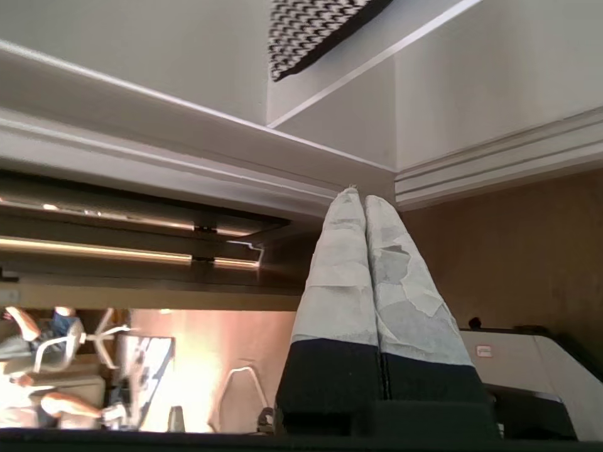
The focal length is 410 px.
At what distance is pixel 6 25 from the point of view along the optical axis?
0.672 m

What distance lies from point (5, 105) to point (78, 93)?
112 mm

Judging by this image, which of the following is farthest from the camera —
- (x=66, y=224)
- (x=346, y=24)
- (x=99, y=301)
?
(x=66, y=224)

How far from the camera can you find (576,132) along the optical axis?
79.3 cm

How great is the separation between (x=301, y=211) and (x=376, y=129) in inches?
12.64

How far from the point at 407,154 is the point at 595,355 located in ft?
2.139

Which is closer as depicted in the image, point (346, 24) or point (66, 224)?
point (346, 24)

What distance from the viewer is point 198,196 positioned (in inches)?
42.38

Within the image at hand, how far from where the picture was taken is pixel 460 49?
1.040 metres

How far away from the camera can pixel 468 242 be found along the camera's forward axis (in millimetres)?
1024

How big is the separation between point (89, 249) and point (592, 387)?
4.839ft

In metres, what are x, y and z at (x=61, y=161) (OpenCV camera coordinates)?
(-0.489, -0.133, 0.853)

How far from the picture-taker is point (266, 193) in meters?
0.987

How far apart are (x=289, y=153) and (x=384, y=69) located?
17.51 inches

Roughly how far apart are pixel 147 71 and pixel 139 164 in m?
0.182

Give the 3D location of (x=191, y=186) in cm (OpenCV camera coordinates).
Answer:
(-25.5, -9.2, 96.5)

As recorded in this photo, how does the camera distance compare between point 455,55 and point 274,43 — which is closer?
point 274,43

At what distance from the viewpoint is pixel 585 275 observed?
0.805m

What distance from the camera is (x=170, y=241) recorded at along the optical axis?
159.6cm

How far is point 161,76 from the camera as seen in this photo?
0.809 metres

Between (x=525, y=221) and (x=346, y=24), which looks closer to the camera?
(x=346, y=24)

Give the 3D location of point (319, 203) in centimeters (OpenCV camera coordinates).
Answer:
(4.8, -5.9, 107.6)

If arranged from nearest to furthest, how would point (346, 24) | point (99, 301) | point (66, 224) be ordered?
point (346, 24)
point (99, 301)
point (66, 224)
